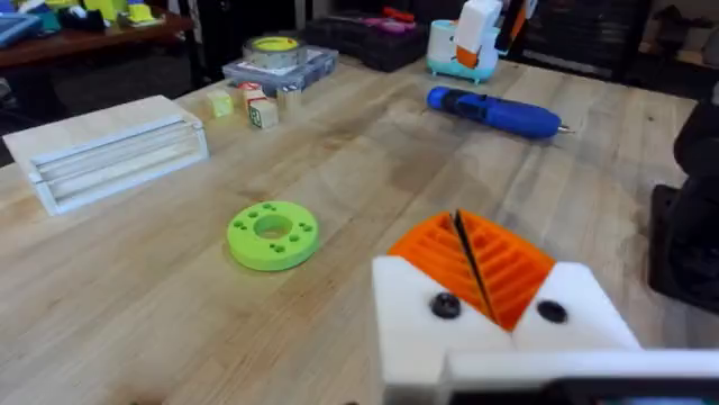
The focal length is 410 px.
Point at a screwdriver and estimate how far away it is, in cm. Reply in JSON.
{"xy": [515, 117], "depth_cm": 60.4}
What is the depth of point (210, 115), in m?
0.638
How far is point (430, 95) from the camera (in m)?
0.673
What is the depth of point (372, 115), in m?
0.661
